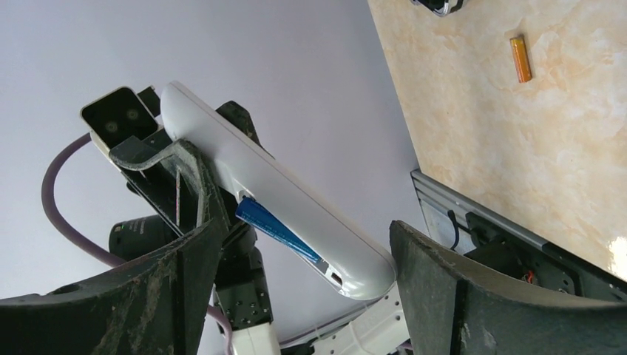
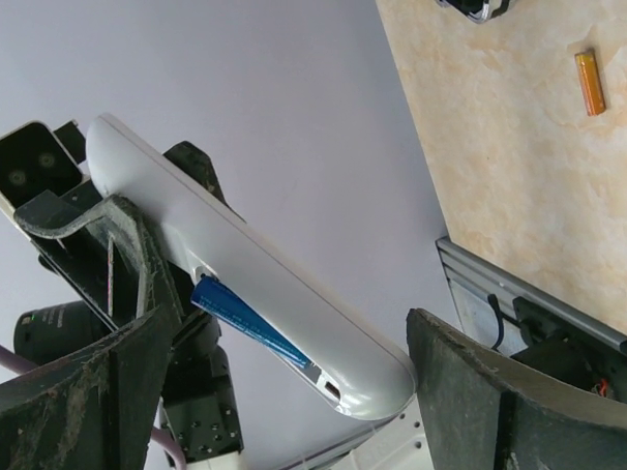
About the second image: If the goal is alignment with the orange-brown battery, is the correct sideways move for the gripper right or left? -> Right.
